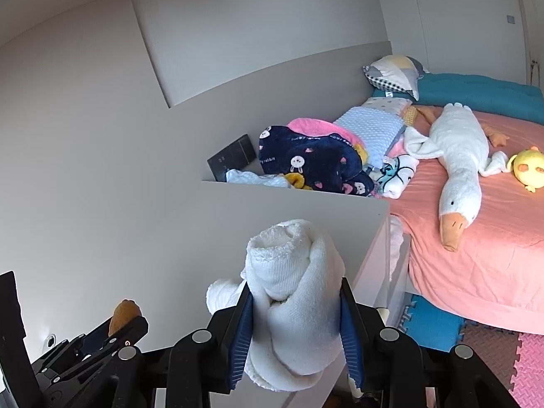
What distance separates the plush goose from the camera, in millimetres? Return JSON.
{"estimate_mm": 785}
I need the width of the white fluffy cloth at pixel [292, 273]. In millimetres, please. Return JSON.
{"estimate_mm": 35}
